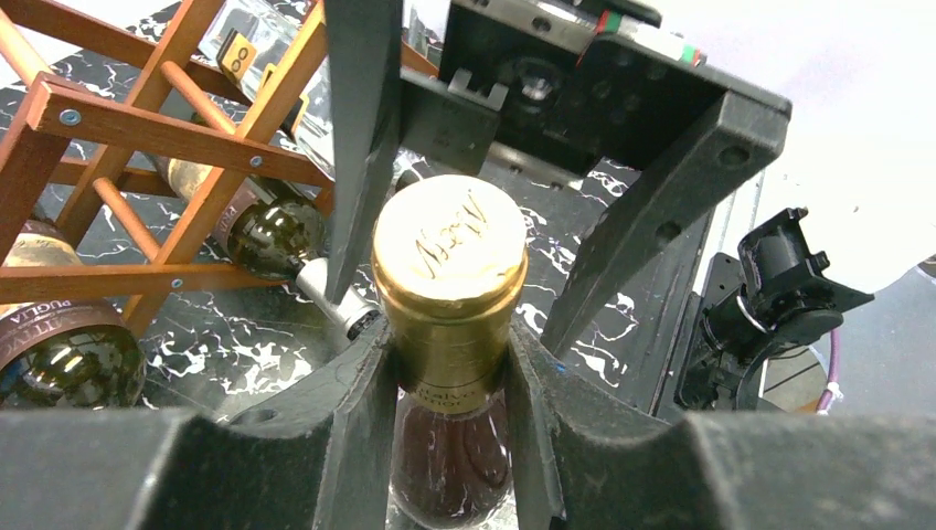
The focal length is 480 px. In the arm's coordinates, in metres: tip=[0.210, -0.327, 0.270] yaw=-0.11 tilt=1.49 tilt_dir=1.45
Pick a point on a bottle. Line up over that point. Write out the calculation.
Bottle: at (449, 251)
Where the gripper would land: (451, 326)
Error right in the picture ≈ -0.008 m
Error up in the picture ≈ -0.015 m, ignoring height (the point only appears above the landing spot because of the viewpoint)
Picture right, in the arm's axes = (cos(yaw), sin(yaw)) = (cos(-0.11), sin(-0.11)) = (0.994, -0.110)
Picture up, in the arm's axes = (-sin(yaw), cos(yaw)) = (0.110, 0.994)
Move = error right × picture right + error up × picture up = -0.008 × (0.994, -0.110) + (-0.015) × (0.110, 0.994) = (-0.010, -0.014) m
Target = tip + move = (0.210, -0.327) + (-0.010, -0.014) = (0.200, -0.341) m
Length of the move = √((-0.010)² + (-0.014)²) = 0.017 m
Lined up to begin with (within 0.02 m)? 0.017 < 0.02, so yes
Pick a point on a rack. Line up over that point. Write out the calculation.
Rack: at (63, 113)
Where the gripper would land: (451, 326)
Error right in the picture ≈ -0.169 m
Error up in the picture ≈ 0.102 m
Picture right, in the arm's axes = (cos(yaw), sin(yaw)) = (cos(-0.11), sin(-0.11)) = (0.994, -0.110)
Picture up, in the arm's axes = (-sin(yaw), cos(yaw)) = (0.110, 0.994)
Move = error right × picture right + error up × picture up = -0.169 × (0.994, -0.110) + 0.102 × (0.110, 0.994) = (-0.157, 0.120) m
Target = tip + move = (0.210, -0.327) + (-0.157, 0.120) = (0.053, -0.207) m
Length of the move = √((-0.157)² + 0.120²) = 0.198 m
Lined up to begin with (within 0.02 m)? 0.198 ≥ 0.02, so no
